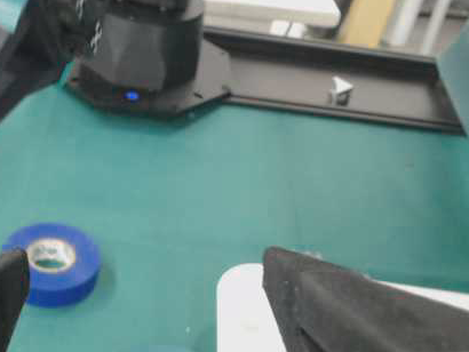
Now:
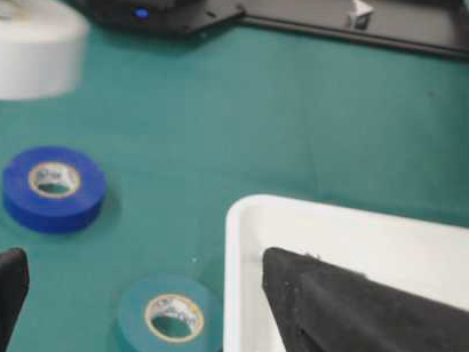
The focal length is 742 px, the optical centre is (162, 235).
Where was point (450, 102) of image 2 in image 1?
[430, 171]
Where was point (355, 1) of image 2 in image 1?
[335, 79]
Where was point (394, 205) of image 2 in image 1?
[380, 271]
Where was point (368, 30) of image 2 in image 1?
[350, 106]
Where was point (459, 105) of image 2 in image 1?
[439, 174]
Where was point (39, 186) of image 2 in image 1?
[36, 262]
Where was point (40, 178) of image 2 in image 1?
[37, 254]
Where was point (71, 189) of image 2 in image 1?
[67, 263]
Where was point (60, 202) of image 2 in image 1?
[56, 277]
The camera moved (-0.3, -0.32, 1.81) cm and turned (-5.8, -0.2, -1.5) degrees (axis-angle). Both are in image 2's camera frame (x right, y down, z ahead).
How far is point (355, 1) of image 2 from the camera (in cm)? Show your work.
Same point in image 1: (335, 79)
Lens distortion: small
With the camera's turn undone = (335, 79) rotated by (5.8, 0.2, 1.5) degrees = (348, 3)
Shift in x = 348 - 355 = -7 px, too small to triangulate
Depth ≈ 77.9 cm
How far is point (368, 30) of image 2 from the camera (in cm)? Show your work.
Same point in image 1: (350, 106)
Lens distortion: small
With the camera's turn undone = (350, 106) rotated by (5.8, 0.2, 1.5) degrees = (361, 32)
Shift in x = 361 - 368 = -7 px, too small to triangulate
Depth ≈ 76.6 cm
